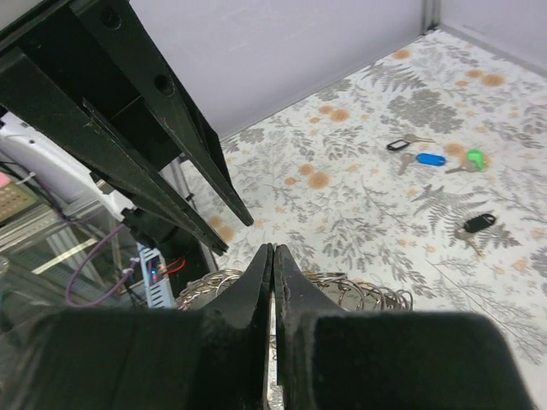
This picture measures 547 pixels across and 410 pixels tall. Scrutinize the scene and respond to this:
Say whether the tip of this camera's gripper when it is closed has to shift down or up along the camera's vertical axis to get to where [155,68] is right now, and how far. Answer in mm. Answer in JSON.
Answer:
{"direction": "up", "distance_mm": 83}

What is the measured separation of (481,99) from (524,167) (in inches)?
7.10

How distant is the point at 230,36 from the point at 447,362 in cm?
77.1

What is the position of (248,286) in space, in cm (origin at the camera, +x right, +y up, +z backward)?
(-0.8, -2.2, -9.5)

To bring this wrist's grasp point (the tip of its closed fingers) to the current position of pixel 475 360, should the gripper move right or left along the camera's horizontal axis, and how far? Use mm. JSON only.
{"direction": "right", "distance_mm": 19}

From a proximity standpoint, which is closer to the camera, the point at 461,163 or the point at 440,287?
the point at 440,287

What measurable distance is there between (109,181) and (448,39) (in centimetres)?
84.9

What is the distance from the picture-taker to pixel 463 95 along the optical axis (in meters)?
0.653

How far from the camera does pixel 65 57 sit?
143 mm

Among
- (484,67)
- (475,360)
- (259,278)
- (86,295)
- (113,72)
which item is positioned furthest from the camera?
(484,67)

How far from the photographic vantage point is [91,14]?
133 mm

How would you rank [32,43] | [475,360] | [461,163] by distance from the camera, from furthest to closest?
[461,163]
[32,43]
[475,360]

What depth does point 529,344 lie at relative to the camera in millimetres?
389

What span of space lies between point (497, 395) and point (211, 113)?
2.704ft

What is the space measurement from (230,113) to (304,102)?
18.4cm

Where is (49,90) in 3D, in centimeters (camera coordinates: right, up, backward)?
(-9.4, 4.9, -13.8)

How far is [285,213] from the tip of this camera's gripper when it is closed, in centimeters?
45.2

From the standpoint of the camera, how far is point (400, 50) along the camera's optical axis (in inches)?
31.20

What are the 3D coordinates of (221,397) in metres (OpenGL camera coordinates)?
(-0.006, -0.021, -0.037)

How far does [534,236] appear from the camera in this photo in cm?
46.0

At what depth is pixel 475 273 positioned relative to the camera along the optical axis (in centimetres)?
45.2

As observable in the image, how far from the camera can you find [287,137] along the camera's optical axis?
0.719 meters

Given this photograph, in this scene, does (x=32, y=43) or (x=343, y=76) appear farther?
(x=343, y=76)

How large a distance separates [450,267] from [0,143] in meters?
0.838

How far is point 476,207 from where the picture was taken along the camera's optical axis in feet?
1.667

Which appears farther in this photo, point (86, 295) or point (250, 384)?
point (86, 295)

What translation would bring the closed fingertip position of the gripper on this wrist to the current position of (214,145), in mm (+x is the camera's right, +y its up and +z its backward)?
(-40, 59, -67)
